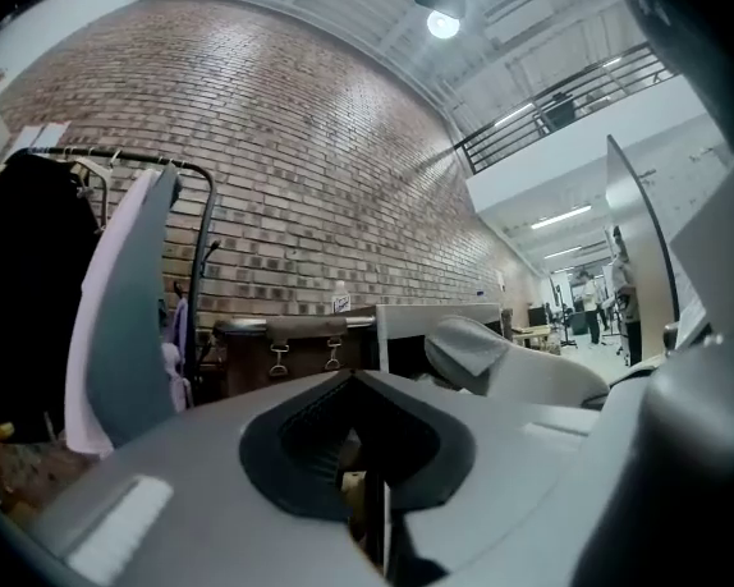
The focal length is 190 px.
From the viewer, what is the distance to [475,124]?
131.40 inches

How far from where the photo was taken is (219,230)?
0.603 m

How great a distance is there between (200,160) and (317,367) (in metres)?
0.968

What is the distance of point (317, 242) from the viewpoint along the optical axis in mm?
873

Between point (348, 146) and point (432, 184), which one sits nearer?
point (348, 146)

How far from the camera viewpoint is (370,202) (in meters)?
1.144

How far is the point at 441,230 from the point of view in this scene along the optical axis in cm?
168.7

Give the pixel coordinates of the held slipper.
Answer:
(481, 351)

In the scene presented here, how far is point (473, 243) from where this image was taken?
2.196m

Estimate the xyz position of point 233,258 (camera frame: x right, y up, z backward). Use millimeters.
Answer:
(-507, 126, -630)

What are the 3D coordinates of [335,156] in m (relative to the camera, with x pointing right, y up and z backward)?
(-0.187, 0.857, -1.030)

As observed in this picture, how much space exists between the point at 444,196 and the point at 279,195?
5.957 feet

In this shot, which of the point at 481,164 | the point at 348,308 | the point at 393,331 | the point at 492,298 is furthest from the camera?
the point at 481,164

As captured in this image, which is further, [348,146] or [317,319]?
[348,146]

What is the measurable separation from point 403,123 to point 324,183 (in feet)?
5.792

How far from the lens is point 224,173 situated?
2.031 ft

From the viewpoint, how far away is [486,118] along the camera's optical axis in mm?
3098

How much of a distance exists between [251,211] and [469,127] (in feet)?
17.973
